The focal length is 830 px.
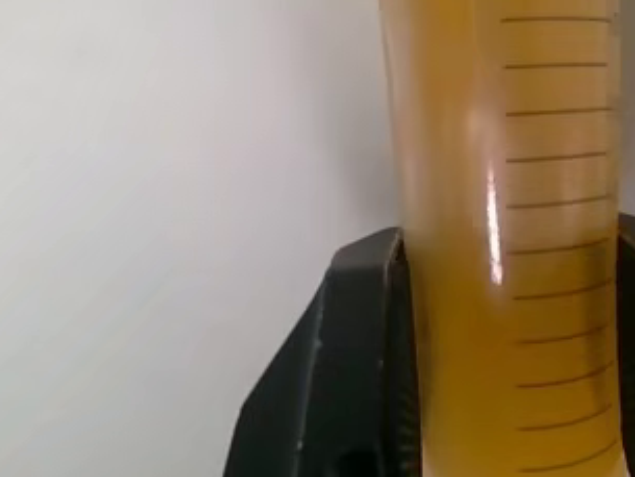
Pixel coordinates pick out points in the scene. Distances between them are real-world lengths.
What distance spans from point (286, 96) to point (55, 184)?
3.5 centimetres

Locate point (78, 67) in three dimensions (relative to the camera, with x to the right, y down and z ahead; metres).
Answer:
(-0.032, -0.023, 0.118)

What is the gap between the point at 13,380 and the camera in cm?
12.5

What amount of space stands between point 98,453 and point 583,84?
0.086m

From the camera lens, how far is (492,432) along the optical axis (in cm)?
9.4

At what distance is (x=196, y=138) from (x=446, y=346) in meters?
0.047

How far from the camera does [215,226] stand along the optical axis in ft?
0.387

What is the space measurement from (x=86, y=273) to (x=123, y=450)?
0.086ft

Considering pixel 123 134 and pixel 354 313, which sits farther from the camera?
pixel 123 134

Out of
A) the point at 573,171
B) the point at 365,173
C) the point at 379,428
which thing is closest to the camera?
the point at 379,428

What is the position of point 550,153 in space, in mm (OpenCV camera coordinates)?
(25, -9, 86)

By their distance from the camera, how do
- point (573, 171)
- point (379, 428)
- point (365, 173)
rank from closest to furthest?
point (379, 428)
point (573, 171)
point (365, 173)

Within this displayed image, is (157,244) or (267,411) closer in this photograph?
(267,411)

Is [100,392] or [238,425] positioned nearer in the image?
[238,425]

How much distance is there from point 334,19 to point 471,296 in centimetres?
4.3

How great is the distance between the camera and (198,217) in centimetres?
11.8

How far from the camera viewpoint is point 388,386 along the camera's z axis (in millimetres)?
71

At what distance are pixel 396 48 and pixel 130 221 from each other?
48mm

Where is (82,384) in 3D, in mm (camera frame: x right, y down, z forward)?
(-33, 21, 124)

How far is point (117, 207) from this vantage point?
12.0 centimetres

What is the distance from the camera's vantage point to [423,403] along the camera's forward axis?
0.099 meters

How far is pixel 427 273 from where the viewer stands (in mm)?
95

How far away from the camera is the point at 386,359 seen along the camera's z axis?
2.88 inches
